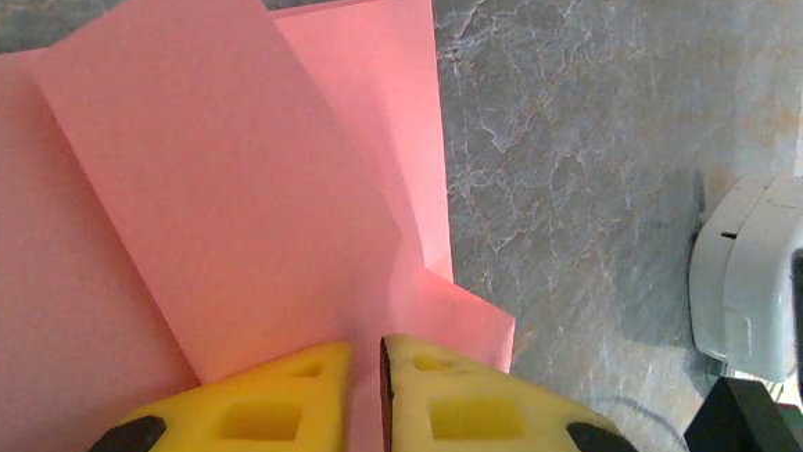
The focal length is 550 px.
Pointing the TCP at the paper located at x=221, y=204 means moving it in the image up.
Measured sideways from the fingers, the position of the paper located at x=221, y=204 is 19 millimeters to the left.
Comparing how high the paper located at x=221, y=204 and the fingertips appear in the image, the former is higher.
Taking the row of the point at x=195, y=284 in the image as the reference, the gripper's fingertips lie below it.
